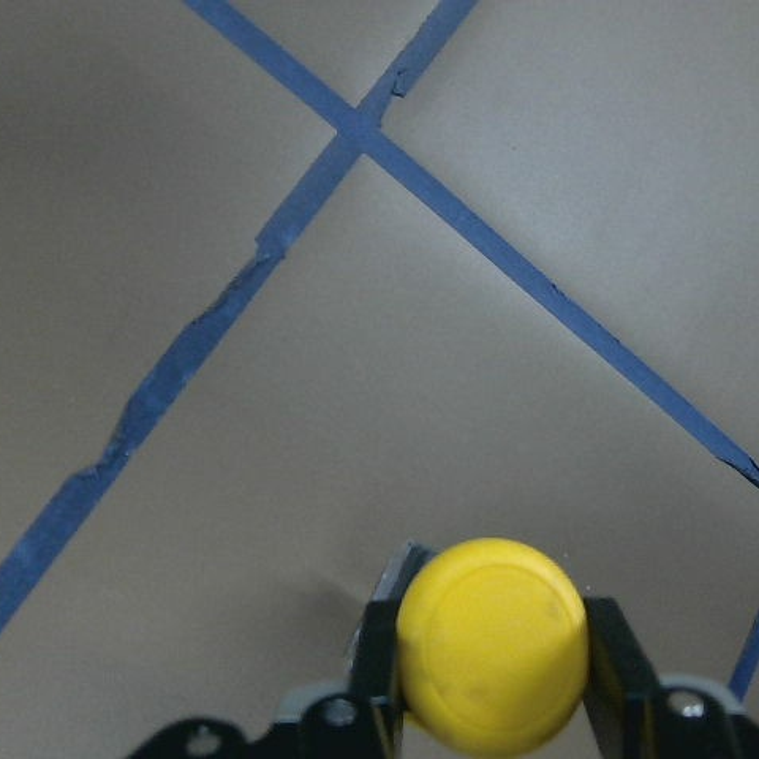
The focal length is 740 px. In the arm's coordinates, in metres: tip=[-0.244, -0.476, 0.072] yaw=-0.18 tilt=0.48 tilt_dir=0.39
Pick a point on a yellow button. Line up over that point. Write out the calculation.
Yellow button: pixel (492, 617)
Where the gripper would land: (489, 644)
Offset right in the image ≈ -0.008 m
Offset up in the image ≈ 0.009 m
Image right, in the arm's axes = (cos(yaw), sin(yaw)) = (cos(-0.18), sin(-0.18)) = (0.984, -0.179)
Image up, in the arm's axes = (-sin(yaw), cos(yaw)) = (0.179, 0.984)
Move = offset right · image right + offset up · image up = -0.008 · (0.984, -0.179) + 0.009 · (0.179, 0.984) = (-0.006, 0.010) m
Goal = tip + move = (-0.244, -0.476) + (-0.006, 0.010) = (-0.250, -0.466) m
Distance to move = √((-0.006)² + 0.010²) = 0.012 m
Lined up before the move (within 0.02 m)? 0.012 < 0.02, so yes
